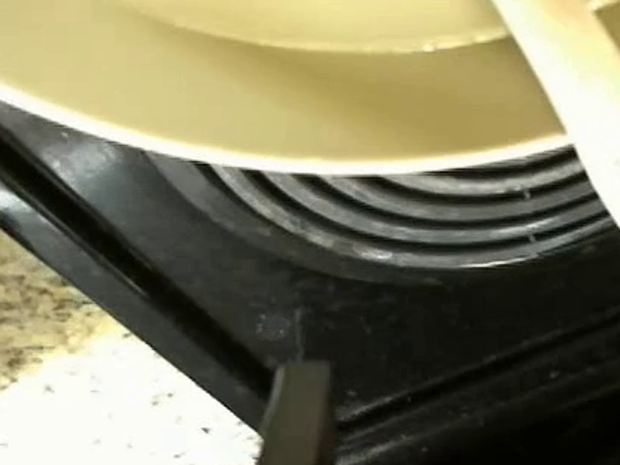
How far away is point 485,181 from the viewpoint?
0.346 m

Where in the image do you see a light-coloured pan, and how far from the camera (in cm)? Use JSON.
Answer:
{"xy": [307, 118], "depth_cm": 26.0}

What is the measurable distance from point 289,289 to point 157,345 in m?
0.051

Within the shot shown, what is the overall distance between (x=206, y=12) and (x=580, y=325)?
0.230 metres

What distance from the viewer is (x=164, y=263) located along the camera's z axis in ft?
1.235

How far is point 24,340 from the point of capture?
486 millimetres

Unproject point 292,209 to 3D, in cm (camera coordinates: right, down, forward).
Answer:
(-0.5, -0.7, 34.8)

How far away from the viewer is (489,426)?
0.444 metres

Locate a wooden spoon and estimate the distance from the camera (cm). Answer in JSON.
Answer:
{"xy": [573, 79], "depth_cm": 23.4}

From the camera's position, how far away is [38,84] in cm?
23.4

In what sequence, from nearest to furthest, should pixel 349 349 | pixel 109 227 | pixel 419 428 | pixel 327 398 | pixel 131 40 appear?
pixel 327 398, pixel 131 40, pixel 109 227, pixel 349 349, pixel 419 428

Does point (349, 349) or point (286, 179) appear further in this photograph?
point (349, 349)

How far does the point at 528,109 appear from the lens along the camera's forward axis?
264mm

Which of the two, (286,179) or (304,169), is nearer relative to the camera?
(304,169)

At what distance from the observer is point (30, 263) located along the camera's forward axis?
0.449m

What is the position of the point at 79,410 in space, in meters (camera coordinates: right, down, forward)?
(-0.108, 0.085, 0.529)

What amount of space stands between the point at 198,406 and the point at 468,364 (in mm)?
155

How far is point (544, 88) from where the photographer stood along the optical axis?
0.789 ft

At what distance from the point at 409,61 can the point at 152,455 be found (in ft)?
1.142
